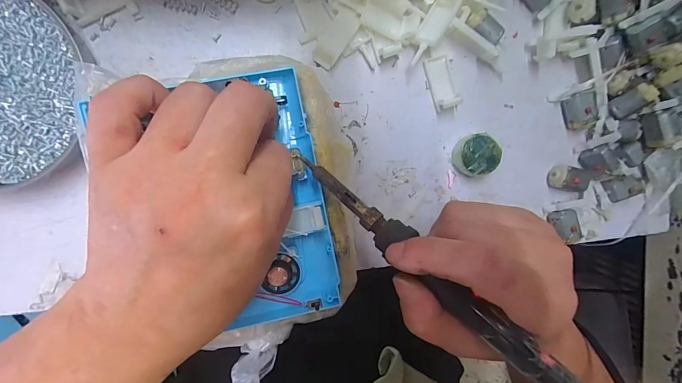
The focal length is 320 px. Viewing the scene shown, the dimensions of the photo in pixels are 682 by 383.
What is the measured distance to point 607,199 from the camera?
0.886 feet

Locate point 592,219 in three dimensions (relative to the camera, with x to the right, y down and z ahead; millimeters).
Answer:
(217, 24, 279)

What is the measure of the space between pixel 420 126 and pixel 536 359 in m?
0.17

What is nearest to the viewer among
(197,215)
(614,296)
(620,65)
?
(197,215)

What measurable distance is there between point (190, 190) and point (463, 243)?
0.375 feet

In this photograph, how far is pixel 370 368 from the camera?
338 millimetres

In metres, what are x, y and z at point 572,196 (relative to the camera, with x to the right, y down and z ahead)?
(0.197, 0.005, 0.276)

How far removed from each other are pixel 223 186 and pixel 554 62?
0.28 meters

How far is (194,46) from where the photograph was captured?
237 mm

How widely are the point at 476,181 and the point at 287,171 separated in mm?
179

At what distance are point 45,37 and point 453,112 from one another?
28.9 cm

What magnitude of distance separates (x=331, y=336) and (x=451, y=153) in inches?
9.11

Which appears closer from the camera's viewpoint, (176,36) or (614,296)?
(176,36)

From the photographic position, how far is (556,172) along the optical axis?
262mm

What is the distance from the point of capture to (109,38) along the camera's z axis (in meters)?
0.23

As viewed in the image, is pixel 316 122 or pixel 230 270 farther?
pixel 316 122

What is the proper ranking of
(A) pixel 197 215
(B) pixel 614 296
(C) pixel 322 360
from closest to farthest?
1. (A) pixel 197 215
2. (C) pixel 322 360
3. (B) pixel 614 296

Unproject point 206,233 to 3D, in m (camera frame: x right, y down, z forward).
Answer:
(-0.051, 0.016, 0.122)

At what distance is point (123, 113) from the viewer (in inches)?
5.08

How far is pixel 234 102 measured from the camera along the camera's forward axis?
0.13 metres

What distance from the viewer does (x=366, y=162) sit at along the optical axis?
25.9 centimetres

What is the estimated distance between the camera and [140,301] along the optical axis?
0.425 feet

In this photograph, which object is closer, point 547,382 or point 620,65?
point 547,382
